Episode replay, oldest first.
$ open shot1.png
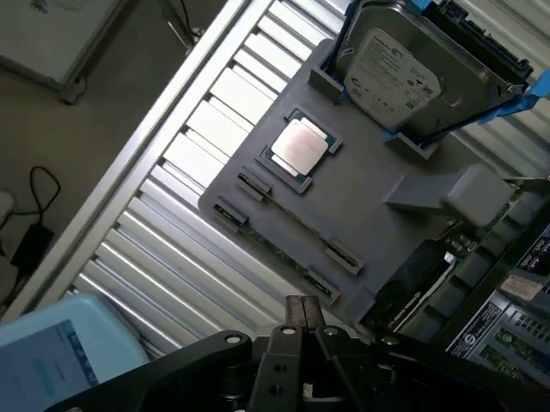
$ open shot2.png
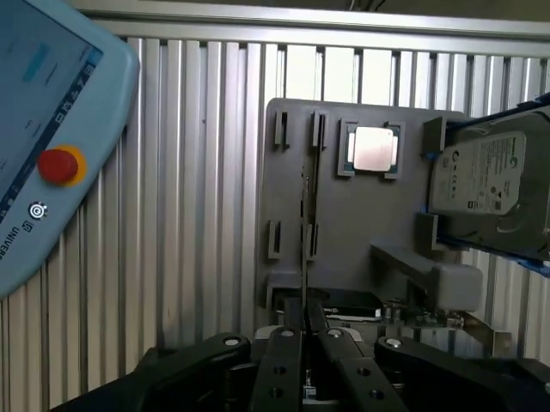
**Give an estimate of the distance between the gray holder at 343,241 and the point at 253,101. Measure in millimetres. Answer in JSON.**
{"result_mm": 172}

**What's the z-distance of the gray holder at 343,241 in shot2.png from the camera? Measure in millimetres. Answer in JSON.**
{"result_mm": 350}

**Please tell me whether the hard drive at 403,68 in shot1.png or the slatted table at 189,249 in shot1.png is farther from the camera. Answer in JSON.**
{"result": "slatted table"}

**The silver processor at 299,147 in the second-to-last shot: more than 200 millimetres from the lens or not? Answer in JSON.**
{"result": true}

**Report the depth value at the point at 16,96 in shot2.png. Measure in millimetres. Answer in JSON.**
{"result_mm": 303}

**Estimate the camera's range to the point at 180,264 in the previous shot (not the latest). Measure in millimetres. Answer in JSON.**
{"result_mm": 344}

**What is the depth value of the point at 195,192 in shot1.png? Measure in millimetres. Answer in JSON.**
{"result_mm": 340}

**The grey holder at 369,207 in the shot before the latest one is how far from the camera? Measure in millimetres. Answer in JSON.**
{"result_mm": 327}

